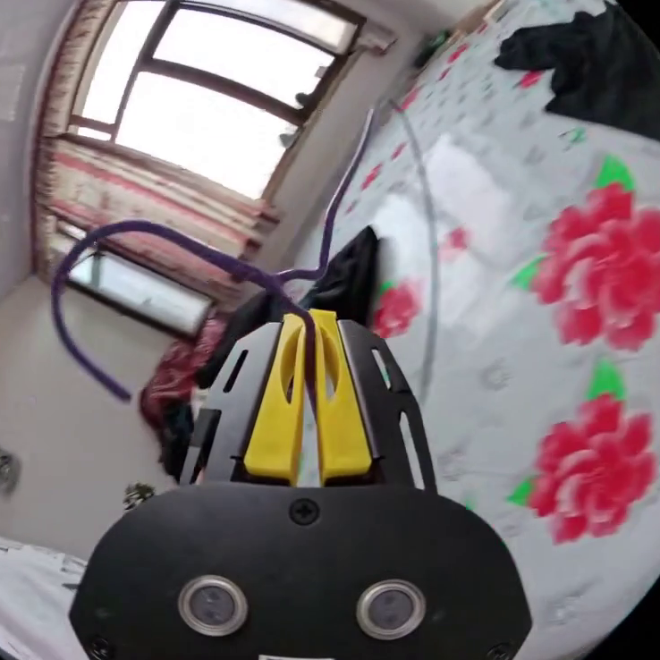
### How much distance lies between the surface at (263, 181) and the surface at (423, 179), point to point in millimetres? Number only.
1525

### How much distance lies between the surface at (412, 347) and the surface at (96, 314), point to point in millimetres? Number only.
2774

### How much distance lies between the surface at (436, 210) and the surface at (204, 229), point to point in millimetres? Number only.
1776

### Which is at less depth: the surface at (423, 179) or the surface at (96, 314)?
surface at (423, 179)

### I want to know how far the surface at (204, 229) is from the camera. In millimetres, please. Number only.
1689

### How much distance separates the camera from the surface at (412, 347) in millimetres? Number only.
414

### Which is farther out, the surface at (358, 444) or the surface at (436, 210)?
surface at (436, 210)

